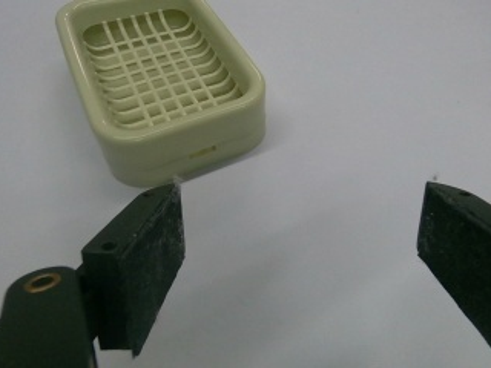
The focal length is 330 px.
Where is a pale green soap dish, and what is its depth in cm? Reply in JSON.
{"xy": [171, 82], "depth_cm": 19.1}
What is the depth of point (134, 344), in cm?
7.1
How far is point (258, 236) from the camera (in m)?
0.16
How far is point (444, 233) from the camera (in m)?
0.09
